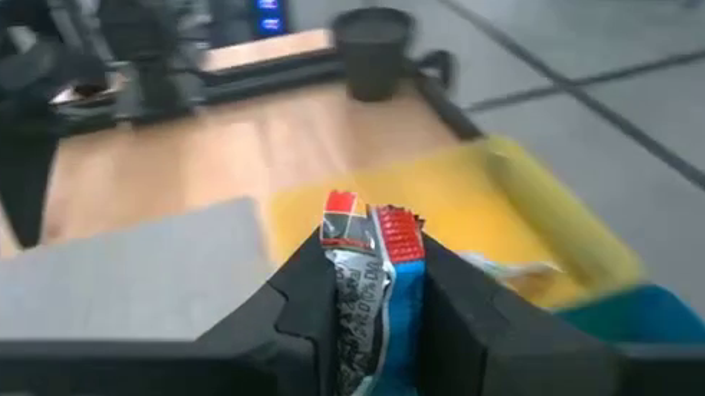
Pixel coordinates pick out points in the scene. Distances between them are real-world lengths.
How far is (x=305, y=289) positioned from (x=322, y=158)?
0.500 metres

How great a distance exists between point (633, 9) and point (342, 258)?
353.4cm

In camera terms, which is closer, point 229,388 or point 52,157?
point 229,388

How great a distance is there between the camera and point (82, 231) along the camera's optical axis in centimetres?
49.2

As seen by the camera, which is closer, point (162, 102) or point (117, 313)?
point (117, 313)

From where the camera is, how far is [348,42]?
23.46 inches

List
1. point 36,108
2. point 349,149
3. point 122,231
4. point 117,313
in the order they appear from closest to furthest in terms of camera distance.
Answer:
point 36,108, point 117,313, point 122,231, point 349,149

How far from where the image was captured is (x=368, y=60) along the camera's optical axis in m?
0.606

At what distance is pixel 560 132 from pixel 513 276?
186.2 cm

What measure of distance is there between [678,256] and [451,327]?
183.2 centimetres

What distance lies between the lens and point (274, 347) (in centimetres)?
5.5

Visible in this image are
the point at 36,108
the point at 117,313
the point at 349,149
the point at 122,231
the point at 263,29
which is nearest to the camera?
the point at 36,108

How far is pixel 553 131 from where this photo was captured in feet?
6.816

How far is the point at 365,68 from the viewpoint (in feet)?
2.014

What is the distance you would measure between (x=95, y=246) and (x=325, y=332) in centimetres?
49.1

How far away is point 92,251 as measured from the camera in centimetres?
47.0

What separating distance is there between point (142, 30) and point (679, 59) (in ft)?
9.017

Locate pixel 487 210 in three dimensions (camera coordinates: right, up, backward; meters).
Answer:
(0.138, -0.012, -0.490)

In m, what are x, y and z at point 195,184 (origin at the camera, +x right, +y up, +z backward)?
(-0.187, 0.016, -0.544)

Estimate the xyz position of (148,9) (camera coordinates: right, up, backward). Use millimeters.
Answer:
(-251, 233, -543)

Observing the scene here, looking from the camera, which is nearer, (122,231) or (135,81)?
(122,231)

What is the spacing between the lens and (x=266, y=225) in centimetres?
48.7

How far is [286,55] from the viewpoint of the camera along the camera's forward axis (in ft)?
2.474
